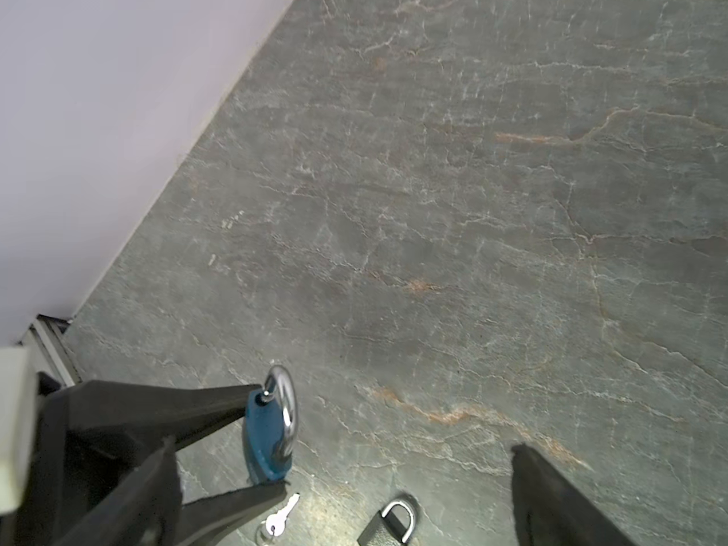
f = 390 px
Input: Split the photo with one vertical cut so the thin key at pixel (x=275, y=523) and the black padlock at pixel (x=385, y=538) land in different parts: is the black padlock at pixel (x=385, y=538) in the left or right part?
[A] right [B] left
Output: A
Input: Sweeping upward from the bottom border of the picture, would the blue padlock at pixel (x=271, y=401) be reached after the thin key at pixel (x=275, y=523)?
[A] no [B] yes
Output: B
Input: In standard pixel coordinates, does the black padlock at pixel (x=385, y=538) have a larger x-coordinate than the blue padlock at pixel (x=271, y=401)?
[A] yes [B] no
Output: A
